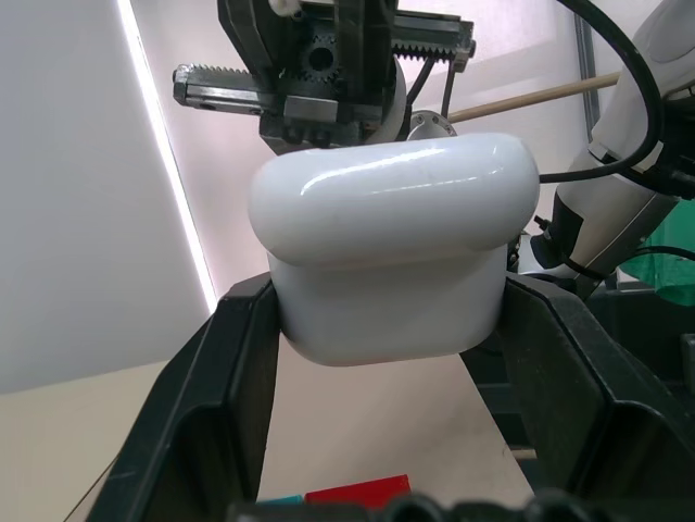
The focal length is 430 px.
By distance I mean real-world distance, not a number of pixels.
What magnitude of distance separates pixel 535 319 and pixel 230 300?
0.184 ft

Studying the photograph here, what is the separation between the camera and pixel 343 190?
0.069 m

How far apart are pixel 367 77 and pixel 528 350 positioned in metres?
0.105

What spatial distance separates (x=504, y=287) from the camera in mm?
90

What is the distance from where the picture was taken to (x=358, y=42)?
5.08 inches

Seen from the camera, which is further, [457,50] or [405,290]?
[457,50]

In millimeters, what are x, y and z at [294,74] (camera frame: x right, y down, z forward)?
(-18, -65, 147)

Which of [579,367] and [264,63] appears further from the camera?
[264,63]

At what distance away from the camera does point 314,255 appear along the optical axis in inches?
2.87

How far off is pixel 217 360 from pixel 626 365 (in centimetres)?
6.1

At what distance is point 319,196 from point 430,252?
0.87 inches

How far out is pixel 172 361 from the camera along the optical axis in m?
0.065

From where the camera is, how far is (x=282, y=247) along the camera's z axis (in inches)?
2.83

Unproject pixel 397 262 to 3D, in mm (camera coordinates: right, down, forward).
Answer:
(9, 0, 78)

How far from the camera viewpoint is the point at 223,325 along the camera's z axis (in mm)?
72

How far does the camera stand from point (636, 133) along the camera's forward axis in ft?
0.836

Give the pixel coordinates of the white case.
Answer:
[391,255]

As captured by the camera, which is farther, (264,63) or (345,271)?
(264,63)
